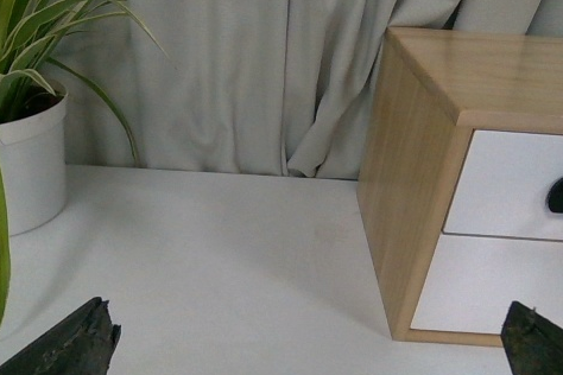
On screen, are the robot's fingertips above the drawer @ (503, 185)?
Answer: no
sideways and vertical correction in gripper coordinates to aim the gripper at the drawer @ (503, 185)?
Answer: right: 0.153 m / down: 0.063 m
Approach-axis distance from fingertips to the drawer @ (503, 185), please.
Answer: approx. 0.206 m
